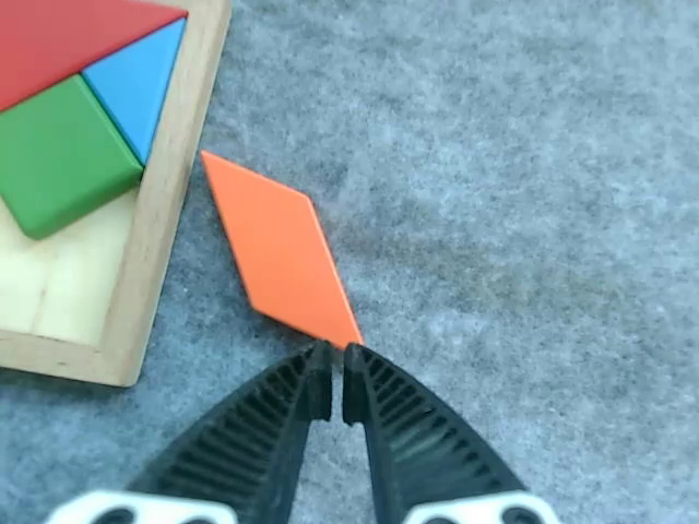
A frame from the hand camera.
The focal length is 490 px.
1. Which is at less depth: the surface at [644, 23] or the parallelogram at [282, 249]? Answer in JSON.
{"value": "parallelogram at [282, 249]"}
2. Please tell me the depth of the surface at [87, 143] as seen from the camera. Report lengths in m. Roughly is fine. Answer in JSON.
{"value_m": 0.14}
3. How far away from the viewer does the surface at [76, 321] sit (m)? Roughly is fine. Answer in JSON.
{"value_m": 0.14}
4. Give an estimate of the distance between the parallelogram at [282, 249] and the surface at [494, 309]. Report lengths in m. Roughly is fine. Answer in JSON.
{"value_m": 0.07}
5. What's the range from the camera to the surface at [147, 66] (m)? Roughly is fine. Answer in JSON.
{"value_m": 0.14}
6. distance from camera to the surface at [472, 167] (m)? Roughly is fine. Answer in JSON.
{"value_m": 0.16}
7. 0.3 m: is the surface at [43, 123] farther than that from the camera? Answer in JSON.
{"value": false}
